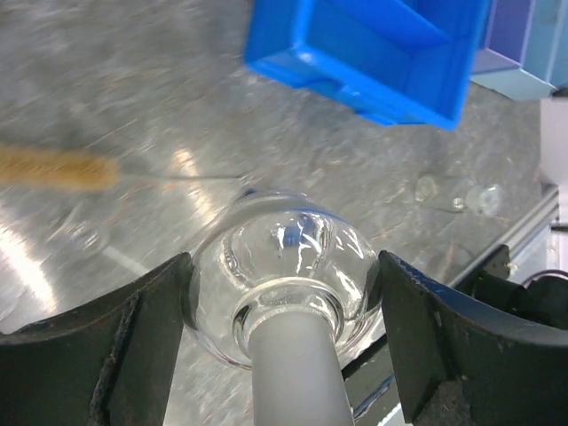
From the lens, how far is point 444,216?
496 mm

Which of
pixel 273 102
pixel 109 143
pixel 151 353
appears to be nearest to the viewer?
pixel 151 353

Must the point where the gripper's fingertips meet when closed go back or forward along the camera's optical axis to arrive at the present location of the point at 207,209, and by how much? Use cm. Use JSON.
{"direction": "forward", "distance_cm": 15.1}

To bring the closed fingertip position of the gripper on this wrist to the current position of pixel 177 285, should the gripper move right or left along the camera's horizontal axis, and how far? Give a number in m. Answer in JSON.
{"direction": "left", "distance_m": 0.037}

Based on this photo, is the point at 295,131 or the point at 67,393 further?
the point at 295,131

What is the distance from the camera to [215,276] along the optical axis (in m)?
0.12

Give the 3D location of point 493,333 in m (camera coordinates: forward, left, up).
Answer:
(0.062, -0.037, -0.022)

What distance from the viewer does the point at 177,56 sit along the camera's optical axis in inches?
10.38

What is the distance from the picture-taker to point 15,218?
0.23 m

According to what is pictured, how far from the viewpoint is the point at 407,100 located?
0.953ft

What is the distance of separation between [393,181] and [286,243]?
334 mm

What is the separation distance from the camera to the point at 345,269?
125 millimetres

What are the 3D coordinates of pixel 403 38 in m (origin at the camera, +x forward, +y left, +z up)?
(0.358, -0.119, 0.182)

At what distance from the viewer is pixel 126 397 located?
0.266 ft

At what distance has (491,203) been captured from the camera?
0.39m

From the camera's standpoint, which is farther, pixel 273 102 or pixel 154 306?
pixel 273 102

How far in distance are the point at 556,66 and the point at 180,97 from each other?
479 mm

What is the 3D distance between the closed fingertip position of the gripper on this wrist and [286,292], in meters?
0.04

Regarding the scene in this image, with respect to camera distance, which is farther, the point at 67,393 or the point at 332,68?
the point at 332,68

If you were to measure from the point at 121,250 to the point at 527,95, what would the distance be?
56.1cm

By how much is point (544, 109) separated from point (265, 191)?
0.56 metres

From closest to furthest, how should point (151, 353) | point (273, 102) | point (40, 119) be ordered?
point (151, 353), point (40, 119), point (273, 102)

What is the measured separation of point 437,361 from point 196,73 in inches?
10.41

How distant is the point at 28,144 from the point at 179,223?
0.12m

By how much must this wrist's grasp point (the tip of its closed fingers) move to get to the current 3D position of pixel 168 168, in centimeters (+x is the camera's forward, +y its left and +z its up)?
(12.7, 9.4, 5.5)

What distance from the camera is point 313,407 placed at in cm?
8.5

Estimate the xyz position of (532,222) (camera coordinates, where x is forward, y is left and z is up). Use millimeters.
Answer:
(651, -459, -15)
